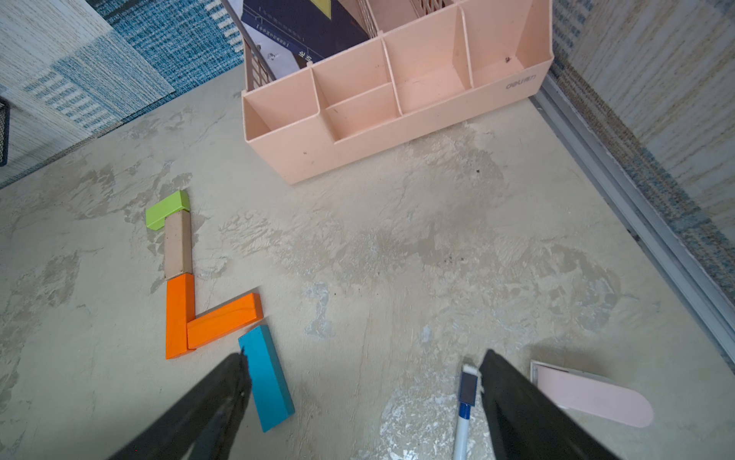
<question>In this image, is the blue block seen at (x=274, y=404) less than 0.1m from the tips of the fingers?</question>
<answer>Nope.</answer>
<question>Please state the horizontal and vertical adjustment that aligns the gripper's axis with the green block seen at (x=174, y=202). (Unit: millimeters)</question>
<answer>Left 279mm, then down 48mm.</answer>
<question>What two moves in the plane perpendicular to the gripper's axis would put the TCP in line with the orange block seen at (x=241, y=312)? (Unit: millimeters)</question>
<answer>Left 142mm, then down 124mm.</answer>
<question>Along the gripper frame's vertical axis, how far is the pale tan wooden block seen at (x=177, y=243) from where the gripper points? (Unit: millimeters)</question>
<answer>Down 86mm.</answer>
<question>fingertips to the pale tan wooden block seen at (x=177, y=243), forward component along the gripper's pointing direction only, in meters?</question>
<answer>0.240m.</answer>
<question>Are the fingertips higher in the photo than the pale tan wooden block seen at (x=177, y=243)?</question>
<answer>Nope.</answer>
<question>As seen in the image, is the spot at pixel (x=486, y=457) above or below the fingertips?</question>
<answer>Below.</answer>
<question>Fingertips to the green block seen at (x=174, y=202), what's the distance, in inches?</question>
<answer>15.9in.</answer>
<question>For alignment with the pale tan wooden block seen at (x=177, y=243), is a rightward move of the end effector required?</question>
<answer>Nope.</answer>
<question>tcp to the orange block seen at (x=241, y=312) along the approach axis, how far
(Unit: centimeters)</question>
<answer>16.0cm.</answer>
